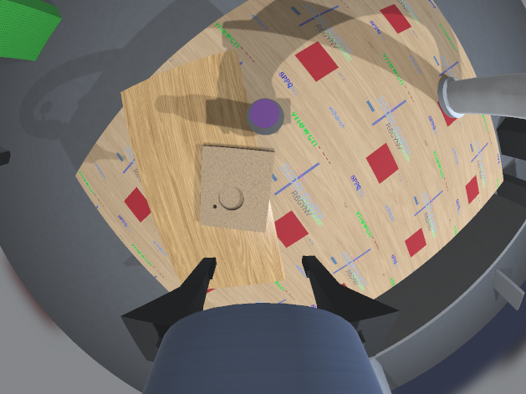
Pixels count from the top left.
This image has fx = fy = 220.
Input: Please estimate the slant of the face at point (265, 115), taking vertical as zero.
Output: ~90 deg
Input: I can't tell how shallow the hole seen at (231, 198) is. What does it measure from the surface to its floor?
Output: ~0.7 cm
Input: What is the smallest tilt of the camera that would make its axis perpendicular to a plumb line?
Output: ~73 deg
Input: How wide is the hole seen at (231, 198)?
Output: ~4.6 cm
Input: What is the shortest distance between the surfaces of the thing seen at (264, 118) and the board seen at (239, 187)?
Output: ~2.7 cm
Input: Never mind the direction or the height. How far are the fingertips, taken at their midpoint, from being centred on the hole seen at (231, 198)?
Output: ~6.4 cm
